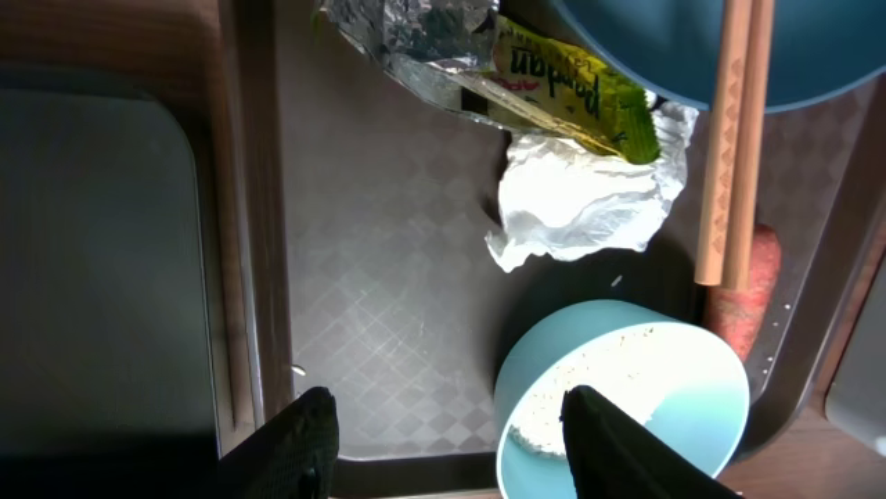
Suppose the gripper slides to the right. Is it moving away from the yellow-green wrapper at pixel (575, 83)?
A) No
B) Yes
A
Can you tell me whether the white tissue at pixel (582, 208) is within 5 cm of the gripper's fingertips in a straight line?
A) No
B) Yes
A
If someone slid the yellow-green wrapper at pixel (575, 83) over to the white tissue at pixel (582, 208), would it travel up or down in the frame?
A) up
B) down
B
